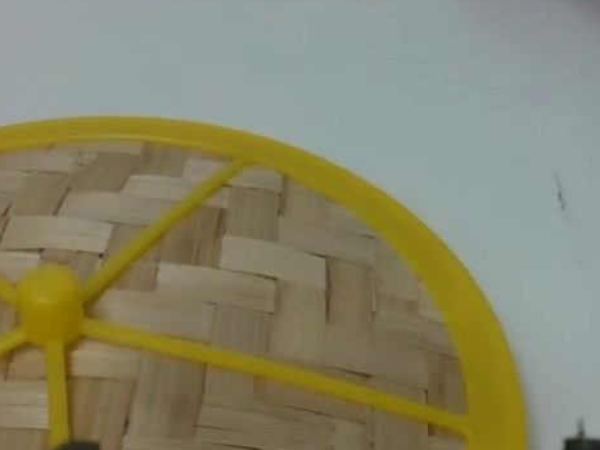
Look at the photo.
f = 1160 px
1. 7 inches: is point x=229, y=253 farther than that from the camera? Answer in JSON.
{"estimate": true}
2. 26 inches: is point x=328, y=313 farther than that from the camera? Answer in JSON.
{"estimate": false}
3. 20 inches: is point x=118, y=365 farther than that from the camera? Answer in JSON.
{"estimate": false}
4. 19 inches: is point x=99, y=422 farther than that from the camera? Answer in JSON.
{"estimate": false}
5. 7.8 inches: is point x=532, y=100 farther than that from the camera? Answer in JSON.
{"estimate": true}
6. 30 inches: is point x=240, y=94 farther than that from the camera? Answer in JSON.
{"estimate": false}
